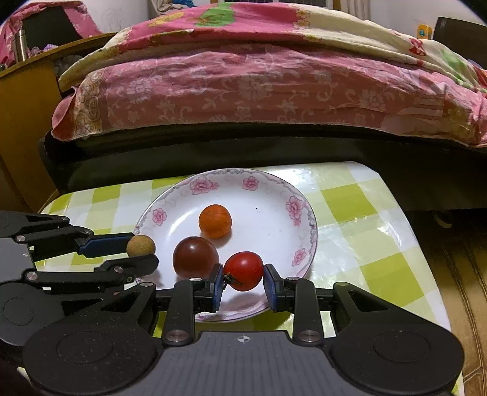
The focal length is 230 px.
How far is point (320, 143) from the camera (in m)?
0.283
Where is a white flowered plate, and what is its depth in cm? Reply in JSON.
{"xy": [273, 217], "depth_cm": 23.7}
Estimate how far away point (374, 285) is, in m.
0.176
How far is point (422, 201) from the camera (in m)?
0.332
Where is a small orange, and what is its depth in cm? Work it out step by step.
Location: (215, 220)
Opposite edges: (209, 206), (220, 237)
Span in the image = sqrt((220 - 209)**2 + (237 - 206)**2) = 33 px
Actual span ~ 3.3 cm
Distance = focal length * actual span / span in the image = 230 * 3.3 / 33 = 23.0 cm
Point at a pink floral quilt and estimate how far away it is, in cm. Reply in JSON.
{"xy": [254, 81], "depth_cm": 24.3}
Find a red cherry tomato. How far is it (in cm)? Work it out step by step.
Location: (244, 268)
Opposite edges: (243, 251), (243, 291)
Span in the image = 291 - 251 = 40 px
Actual span ~ 2.4 cm
Distance = focal length * actual span / span in the image = 230 * 2.4 / 40 = 13.8 cm
